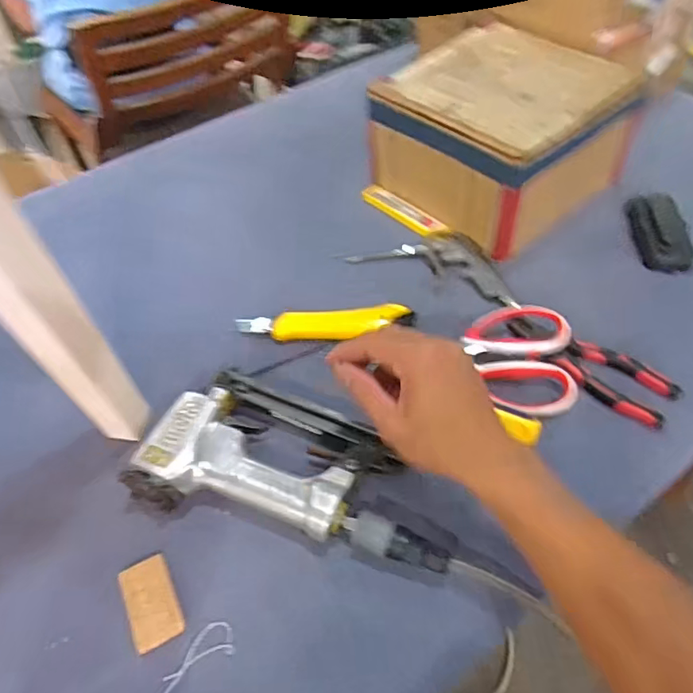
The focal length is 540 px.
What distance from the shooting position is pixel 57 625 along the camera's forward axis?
0.396 meters

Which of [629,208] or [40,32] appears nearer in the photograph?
[629,208]

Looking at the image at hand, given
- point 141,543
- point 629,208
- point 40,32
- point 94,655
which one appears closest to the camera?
point 94,655

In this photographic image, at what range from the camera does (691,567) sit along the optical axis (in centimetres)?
112.5

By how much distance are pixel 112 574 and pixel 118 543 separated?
0.078 feet

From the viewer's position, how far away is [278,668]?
1.220ft

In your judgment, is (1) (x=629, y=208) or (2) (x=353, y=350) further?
(1) (x=629, y=208)

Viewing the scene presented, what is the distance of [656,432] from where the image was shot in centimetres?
46.8

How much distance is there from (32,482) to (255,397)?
20.2cm

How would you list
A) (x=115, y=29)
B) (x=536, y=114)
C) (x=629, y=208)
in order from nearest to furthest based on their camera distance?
1. (x=536, y=114)
2. (x=629, y=208)
3. (x=115, y=29)

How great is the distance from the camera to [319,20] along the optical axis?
1.774 meters

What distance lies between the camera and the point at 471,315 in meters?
0.549

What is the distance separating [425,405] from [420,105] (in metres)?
0.376

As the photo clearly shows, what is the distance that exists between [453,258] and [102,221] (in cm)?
42.6

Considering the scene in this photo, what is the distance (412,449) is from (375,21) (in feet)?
5.778

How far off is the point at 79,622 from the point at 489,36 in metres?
0.720

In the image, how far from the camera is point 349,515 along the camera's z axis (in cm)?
41.0

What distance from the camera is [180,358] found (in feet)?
1.799

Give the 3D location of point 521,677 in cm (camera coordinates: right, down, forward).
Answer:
(32.9, 62.2, 102.4)

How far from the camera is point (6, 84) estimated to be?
1.539 m

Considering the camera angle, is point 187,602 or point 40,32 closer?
point 187,602

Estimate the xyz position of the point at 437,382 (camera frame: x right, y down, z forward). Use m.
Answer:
(0.057, 0.023, 0.340)

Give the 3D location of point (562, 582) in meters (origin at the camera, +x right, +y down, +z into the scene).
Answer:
(0.134, 0.146, 0.338)
